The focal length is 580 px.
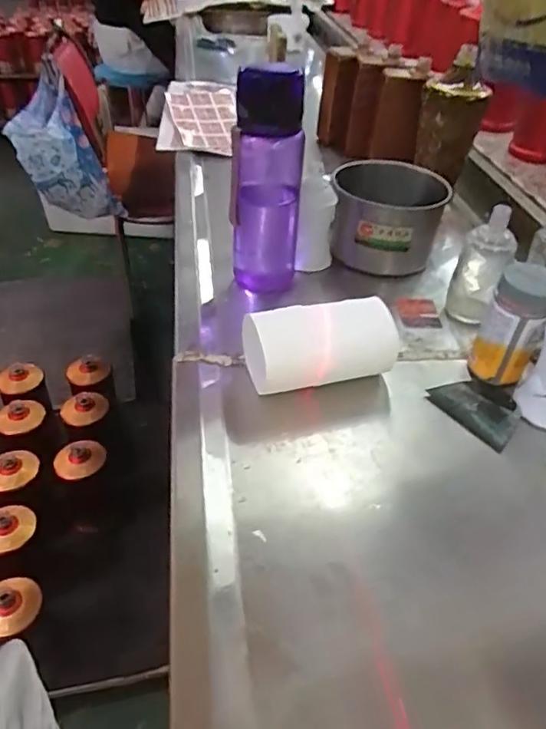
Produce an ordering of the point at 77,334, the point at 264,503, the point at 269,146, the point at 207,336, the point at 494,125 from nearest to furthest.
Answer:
the point at 264,503
the point at 269,146
the point at 207,336
the point at 494,125
the point at 77,334

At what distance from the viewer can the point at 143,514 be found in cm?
108.6

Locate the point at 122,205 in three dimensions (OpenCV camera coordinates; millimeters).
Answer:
(-356, -376, 1368)

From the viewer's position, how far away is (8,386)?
1156 millimetres

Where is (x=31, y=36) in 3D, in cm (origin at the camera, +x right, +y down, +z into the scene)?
(-100.4, -136.0, 240.4)

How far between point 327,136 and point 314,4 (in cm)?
131.7

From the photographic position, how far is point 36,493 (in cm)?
106.0

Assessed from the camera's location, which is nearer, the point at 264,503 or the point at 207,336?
the point at 264,503

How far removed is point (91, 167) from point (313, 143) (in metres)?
0.521

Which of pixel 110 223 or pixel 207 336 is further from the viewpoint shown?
pixel 110 223

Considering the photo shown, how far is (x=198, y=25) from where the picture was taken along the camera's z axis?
6.919 feet

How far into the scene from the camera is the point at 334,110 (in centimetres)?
105.1

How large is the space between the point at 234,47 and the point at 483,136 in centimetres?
96.2

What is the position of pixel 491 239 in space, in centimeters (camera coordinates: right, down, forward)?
(22.4, -12.8, 59.6)

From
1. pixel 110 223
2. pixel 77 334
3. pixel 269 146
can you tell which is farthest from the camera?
pixel 110 223

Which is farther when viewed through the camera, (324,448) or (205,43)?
(205,43)

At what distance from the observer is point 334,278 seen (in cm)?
70.6

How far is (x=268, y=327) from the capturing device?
20.48 inches

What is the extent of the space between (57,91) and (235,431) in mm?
1253

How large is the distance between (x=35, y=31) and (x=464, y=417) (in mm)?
2585

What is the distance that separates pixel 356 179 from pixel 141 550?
72.2 cm

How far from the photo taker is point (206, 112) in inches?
41.07

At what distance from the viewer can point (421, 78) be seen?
35.46 inches
